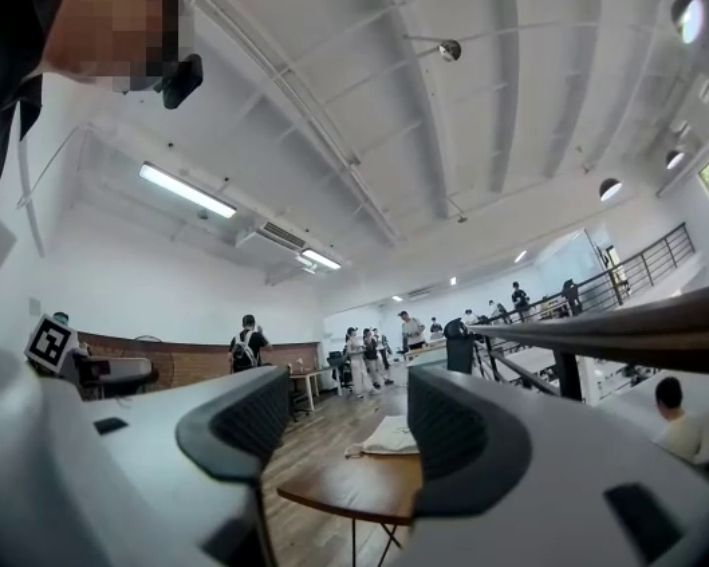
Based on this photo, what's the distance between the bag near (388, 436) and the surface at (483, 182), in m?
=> 4.90
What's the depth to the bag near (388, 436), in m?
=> 0.65
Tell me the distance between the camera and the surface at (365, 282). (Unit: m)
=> 5.25
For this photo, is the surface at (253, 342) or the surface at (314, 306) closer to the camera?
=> surface at (253, 342)
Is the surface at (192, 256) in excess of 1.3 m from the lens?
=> yes
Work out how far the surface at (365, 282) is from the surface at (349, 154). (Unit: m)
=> 3.32
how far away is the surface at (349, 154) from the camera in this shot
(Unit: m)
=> 2.42
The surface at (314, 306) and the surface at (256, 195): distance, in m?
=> 3.49
